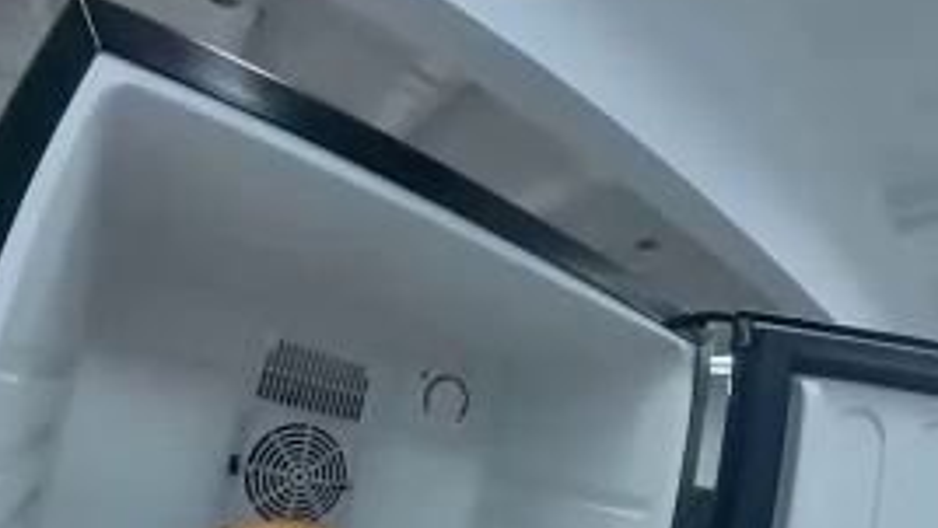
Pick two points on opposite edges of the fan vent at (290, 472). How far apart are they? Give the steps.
Actual span ≈ 8.3 cm
Opposite edges: (243, 472), (348, 472)
Apparent span = 348 − 243 = 105 px
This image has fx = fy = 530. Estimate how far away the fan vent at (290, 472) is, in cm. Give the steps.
Depth = focal length × actual span / apparent span = 530 × 8.3 / 105 = 41.9 cm
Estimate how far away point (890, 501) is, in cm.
26.3
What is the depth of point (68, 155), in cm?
16.0
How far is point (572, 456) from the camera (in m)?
0.406
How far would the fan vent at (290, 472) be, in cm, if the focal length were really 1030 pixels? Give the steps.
Depth = focal length × actual span / apparent span = 1030 × 8.3 / 105 = 81.4 cm
